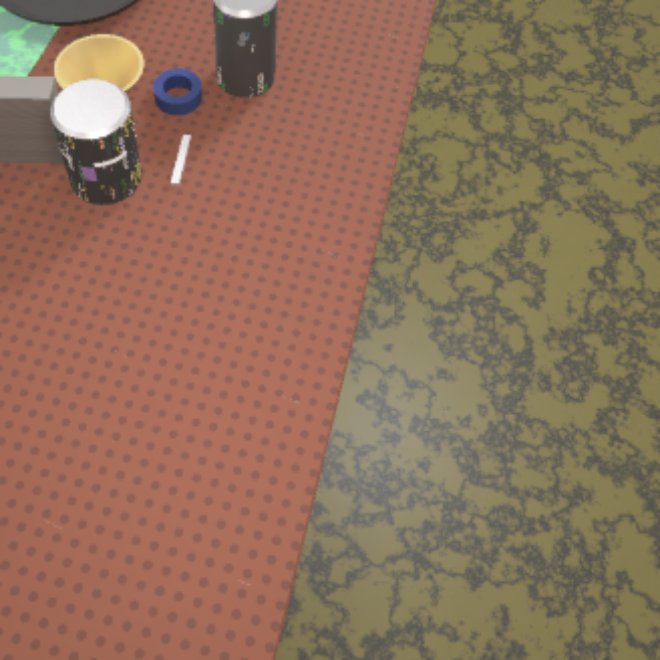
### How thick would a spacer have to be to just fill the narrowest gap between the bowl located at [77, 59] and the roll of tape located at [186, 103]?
approx. 0.020m

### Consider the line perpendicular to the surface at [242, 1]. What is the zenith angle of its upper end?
approx. 1°

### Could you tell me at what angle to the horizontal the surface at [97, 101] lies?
approx. 0°

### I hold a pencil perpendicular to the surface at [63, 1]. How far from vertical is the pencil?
approx. 0°

